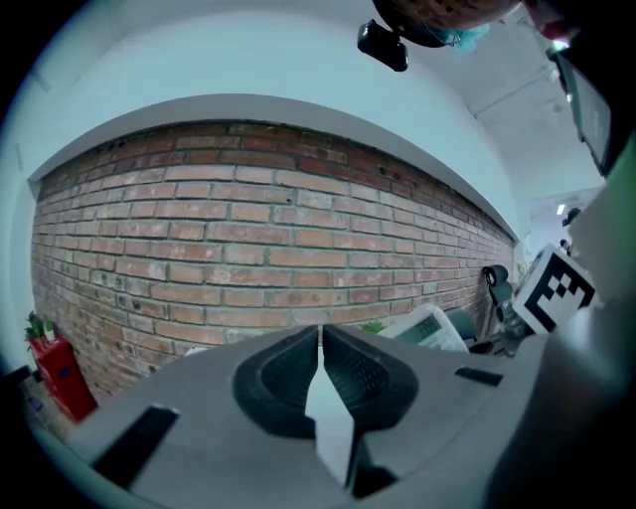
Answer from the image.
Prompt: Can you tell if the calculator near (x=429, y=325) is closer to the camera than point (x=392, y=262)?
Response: yes

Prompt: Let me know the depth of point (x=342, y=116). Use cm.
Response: approximately 33.0 cm

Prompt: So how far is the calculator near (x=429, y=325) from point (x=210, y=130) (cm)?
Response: approximately 70.1 cm

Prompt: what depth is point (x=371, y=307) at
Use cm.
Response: approximately 47.1 cm

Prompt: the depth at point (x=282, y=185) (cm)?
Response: approximately 40.5 cm

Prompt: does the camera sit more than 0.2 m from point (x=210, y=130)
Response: yes

